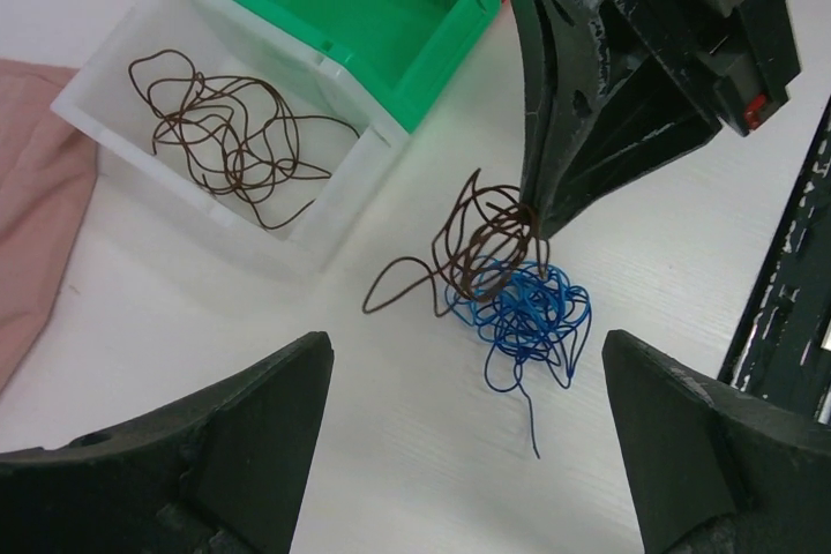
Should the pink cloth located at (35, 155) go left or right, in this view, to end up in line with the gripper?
Right

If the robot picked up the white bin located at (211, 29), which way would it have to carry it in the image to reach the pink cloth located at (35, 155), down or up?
Down

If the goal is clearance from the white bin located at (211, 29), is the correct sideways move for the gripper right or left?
Right

